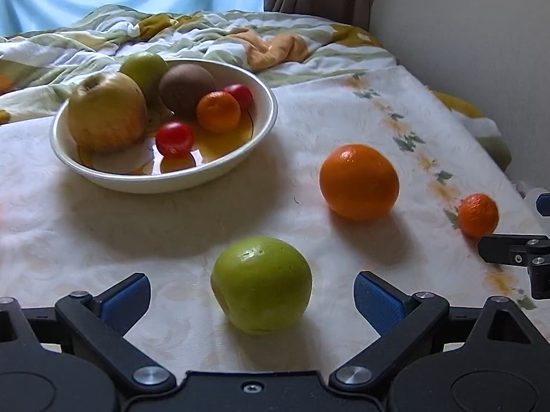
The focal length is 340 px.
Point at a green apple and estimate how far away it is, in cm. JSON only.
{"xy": [262, 284], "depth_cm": 15.7}
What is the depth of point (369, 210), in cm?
22.4
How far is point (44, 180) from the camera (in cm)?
25.6
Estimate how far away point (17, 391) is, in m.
0.047
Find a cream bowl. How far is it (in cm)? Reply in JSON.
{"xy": [262, 135], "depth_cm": 25.2}
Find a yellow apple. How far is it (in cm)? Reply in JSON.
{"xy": [107, 117], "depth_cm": 24.3}
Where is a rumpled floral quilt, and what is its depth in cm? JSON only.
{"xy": [22, 62], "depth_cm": 70.7}
